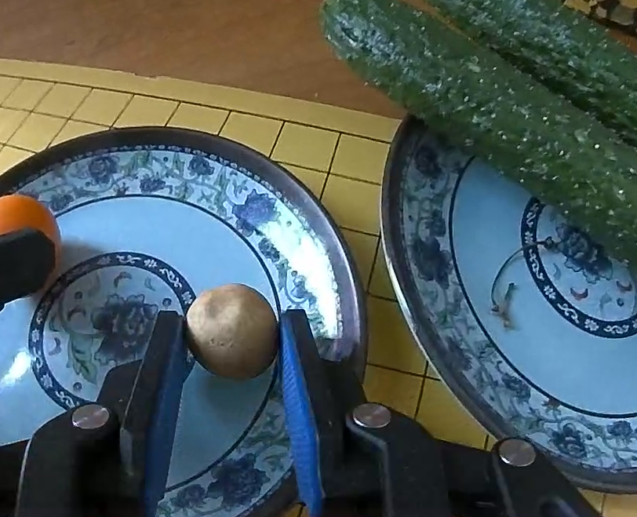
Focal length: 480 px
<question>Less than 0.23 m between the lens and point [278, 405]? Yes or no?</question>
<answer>yes</answer>
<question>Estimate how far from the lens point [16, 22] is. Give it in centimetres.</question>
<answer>23.9 cm</answer>
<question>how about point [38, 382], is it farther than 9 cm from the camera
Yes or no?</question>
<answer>yes</answer>
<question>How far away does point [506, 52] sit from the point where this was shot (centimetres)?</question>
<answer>16.8 cm</answer>
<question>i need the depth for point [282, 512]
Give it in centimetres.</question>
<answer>10.4 cm</answer>
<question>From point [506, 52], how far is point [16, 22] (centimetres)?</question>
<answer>28.8 cm</answer>
